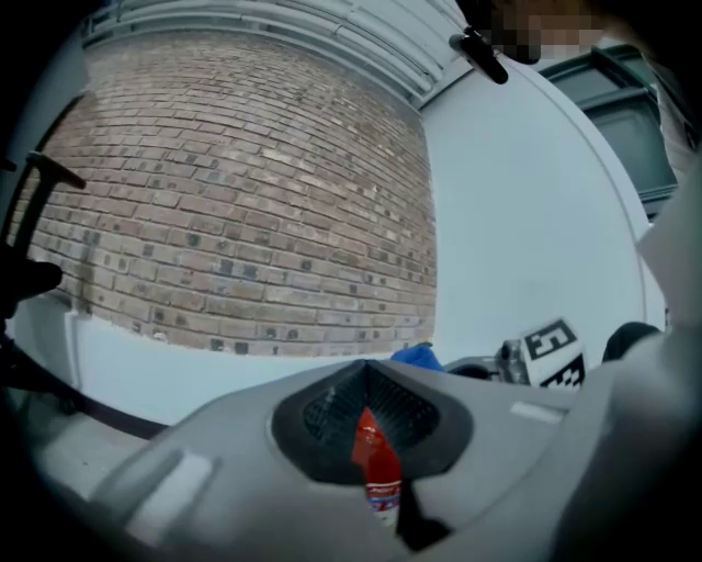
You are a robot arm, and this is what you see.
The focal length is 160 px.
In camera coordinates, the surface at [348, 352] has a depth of 608 millimeters.
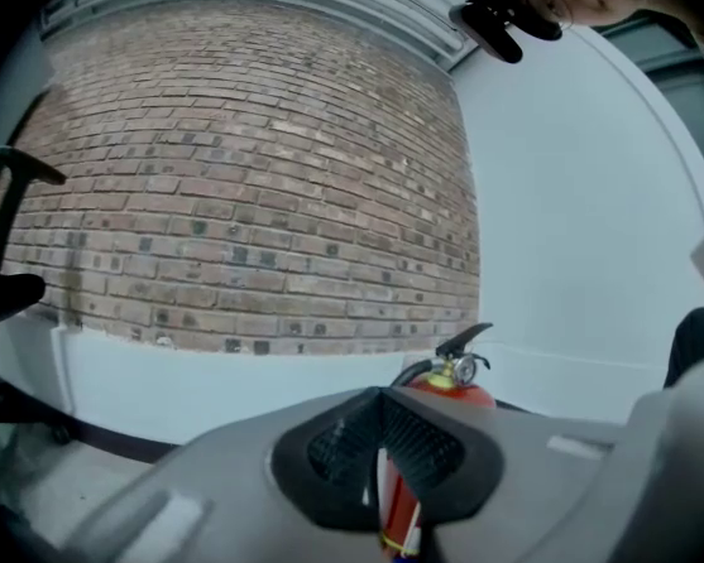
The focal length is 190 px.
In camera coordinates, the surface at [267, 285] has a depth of 489 millimeters.
